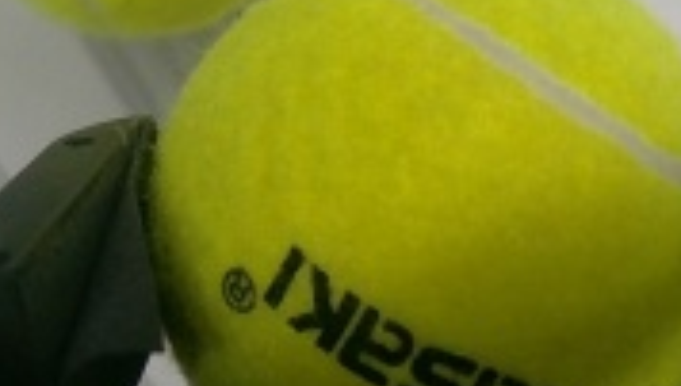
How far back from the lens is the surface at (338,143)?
about 6.7 centimeters
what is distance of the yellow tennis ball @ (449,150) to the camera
about 6.4 centimeters
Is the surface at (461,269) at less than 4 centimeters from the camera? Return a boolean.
false
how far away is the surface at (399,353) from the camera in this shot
about 6.6 centimeters
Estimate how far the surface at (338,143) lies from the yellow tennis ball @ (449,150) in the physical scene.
about 0.9 centimeters
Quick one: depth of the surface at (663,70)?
about 7.2 centimeters
